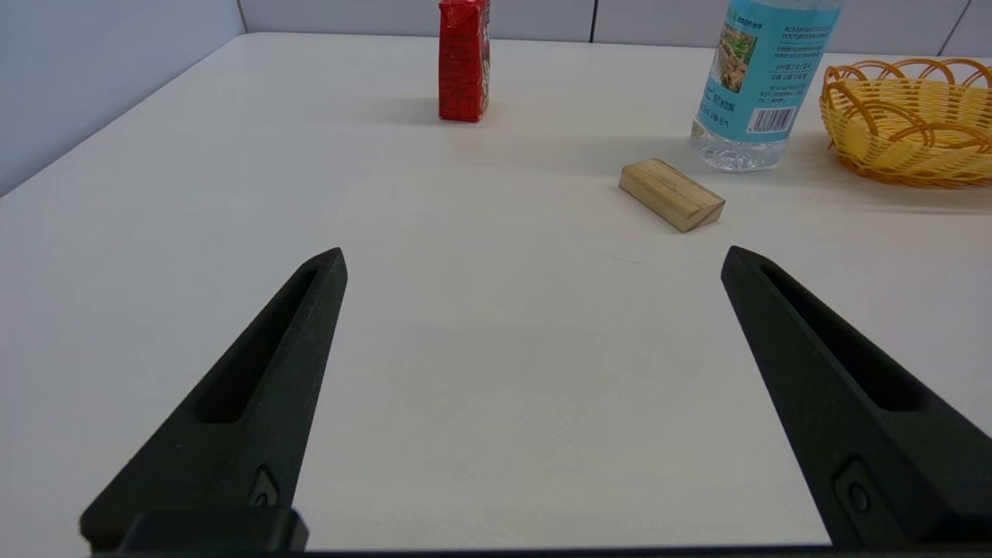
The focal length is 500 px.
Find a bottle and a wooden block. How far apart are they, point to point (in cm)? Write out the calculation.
Bottle: pixel (776, 32), depth: about 29.6 cm
Wooden block: pixel (663, 188), depth: about 30.8 cm
Offset in the image plane: about 11.3 cm
Depth offset = 30.8 - 29.6 = 1.2 cm
Distance = sqrt(offset in the image plane^2 + depth offset^2) = sqrt(11.3^2 + 1.2^2) = 11.4 cm
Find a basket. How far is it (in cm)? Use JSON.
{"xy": [917, 146], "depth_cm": 31.9}
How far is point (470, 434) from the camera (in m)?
0.193
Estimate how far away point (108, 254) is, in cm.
26.8
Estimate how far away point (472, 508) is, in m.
0.171
